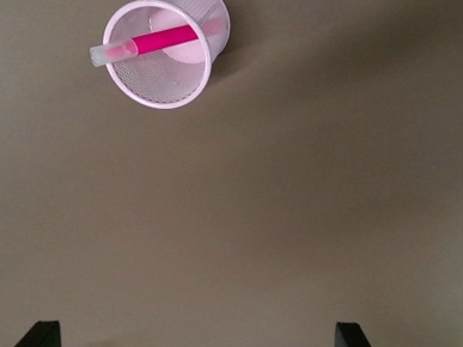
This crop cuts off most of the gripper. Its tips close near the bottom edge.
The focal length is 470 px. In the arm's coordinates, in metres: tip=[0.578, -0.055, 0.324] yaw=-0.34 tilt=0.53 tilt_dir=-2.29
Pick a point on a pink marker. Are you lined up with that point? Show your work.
Pink marker: pixel (110, 53)
Going straight down, the gripper lands at: (289, 37)
Gap right in the image ~ -0.129 m
Gap up in the image ~ 0.016 m, ignoring height (the point only appears below the landing spot because of the viewpoint)
Image right, in the arm's axes = (cos(yaw), sin(yaw)) = (cos(-0.34), sin(-0.34)) = (0.943, -0.333)
Image up, in the arm's axes = (-sin(yaw), cos(yaw)) = (0.333, 0.943)
Move = gap right * image right + gap up * image up = -0.129 * (0.943, -0.333) + 0.016 * (0.333, 0.943) = (-0.116, 0.058) m
Goal = tip + move = (0.578, -0.055) + (-0.116, 0.058) = (0.462, 0.003) m
Length of the move = sqrt((-0.116)**2 + 0.058**2) = 0.130 m
Lined up (within 0.02 m)? 0.130 >= 0.02, so no
